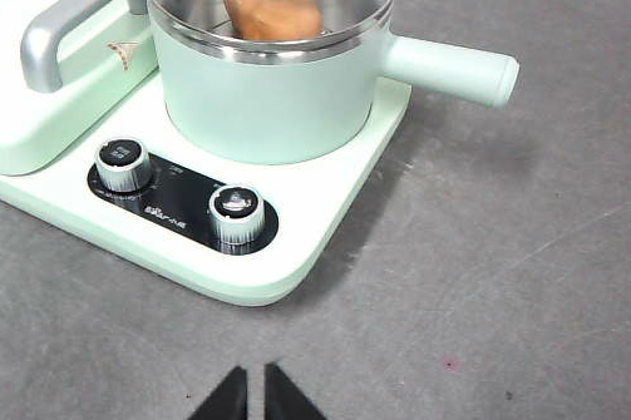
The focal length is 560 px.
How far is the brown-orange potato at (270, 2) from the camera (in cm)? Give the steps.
True span ≈ 6.0 cm
Endpoints: (225, 2), (314, 2)
Span in pixels = 314 - 225 = 89 px
Depth = focal length · true span / span in pixels = 560 · 6.0 / 89 = 37.8 cm
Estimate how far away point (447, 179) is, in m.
0.449
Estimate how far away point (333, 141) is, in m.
0.381
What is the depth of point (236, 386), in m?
0.111
